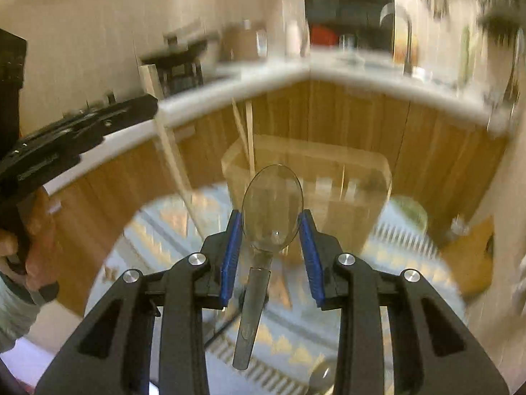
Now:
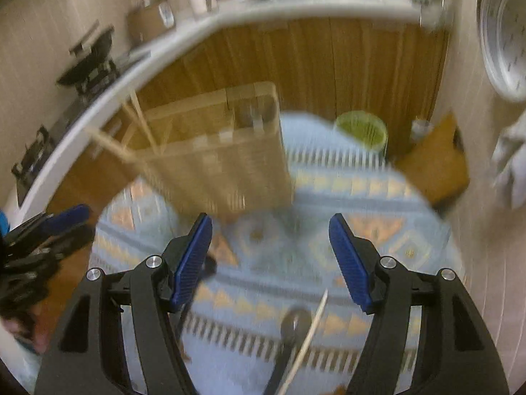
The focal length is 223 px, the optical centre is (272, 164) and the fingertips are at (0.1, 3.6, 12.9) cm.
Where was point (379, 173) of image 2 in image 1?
[430, 260]
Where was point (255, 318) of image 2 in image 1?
[290, 360]
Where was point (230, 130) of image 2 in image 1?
[328, 185]
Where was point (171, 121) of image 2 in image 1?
[278, 156]
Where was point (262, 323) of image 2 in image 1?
[295, 366]
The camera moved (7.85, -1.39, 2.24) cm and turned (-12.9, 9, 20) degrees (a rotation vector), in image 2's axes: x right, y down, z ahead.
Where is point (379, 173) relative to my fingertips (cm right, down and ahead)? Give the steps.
In image 1: (430, 260)
Lens distortion: too large to triangulate
Depth ~ 30.6 cm
Right of the camera ~ 16.0 cm
Down from the camera ~ 1.4 cm
Offset = (right, down, depth) - fingertips = (16.0, 1.4, 30.6) - (0.1, 3.6, 12.9) = (15.9, -2.2, 17.7) cm
If I closed now, would that point be between the fingertips? no
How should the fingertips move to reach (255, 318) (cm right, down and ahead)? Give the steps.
In image 1: (290, 360)
Lens distortion: too large to triangulate
Depth ~ 21.7 cm
Right of the camera ~ -2.1 cm
Down from the camera ~ 18.3 cm
Offset = (right, down, depth) - fingertips = (-2.1, 18.3, 21.7) - (0.1, 3.6, 12.9) = (-2.2, 14.7, 8.8) cm
If I closed now, would that point be between the fingertips? no
